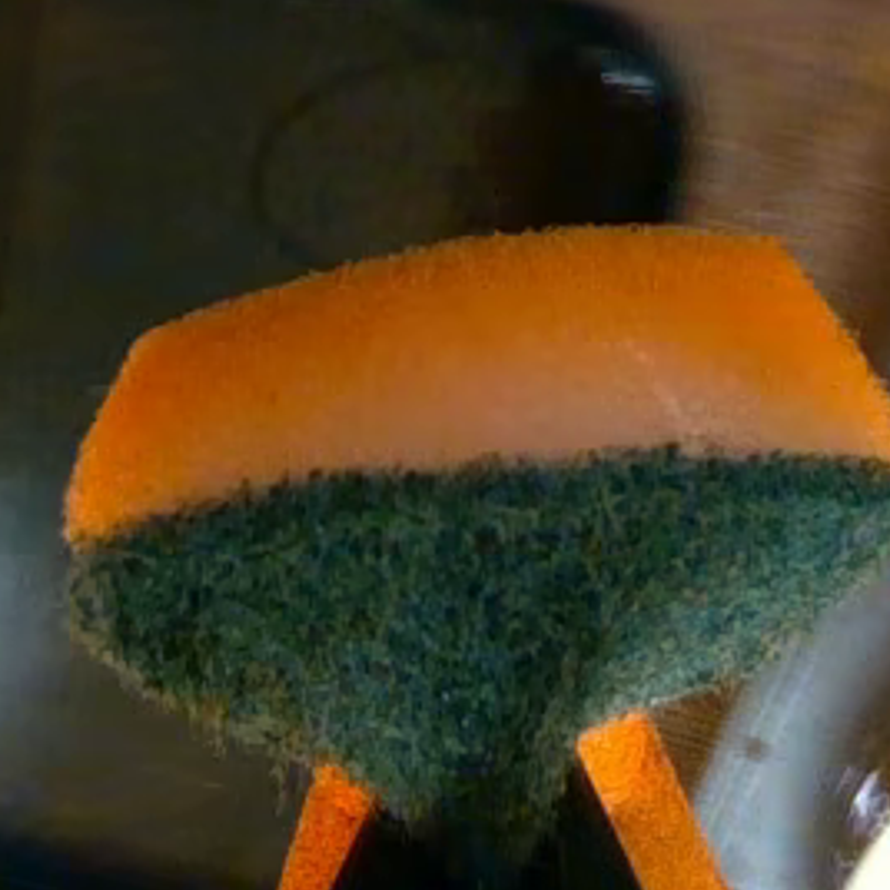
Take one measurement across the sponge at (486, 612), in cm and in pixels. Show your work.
Real span ≈ 4.2 cm
Opposite edges: (476, 889), (500, 238)
Span in pixels = √((500 - 476)² + (889 - 238)²) = 651 px
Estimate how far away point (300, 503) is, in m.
0.062
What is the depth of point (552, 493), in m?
0.062
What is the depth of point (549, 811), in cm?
7.8
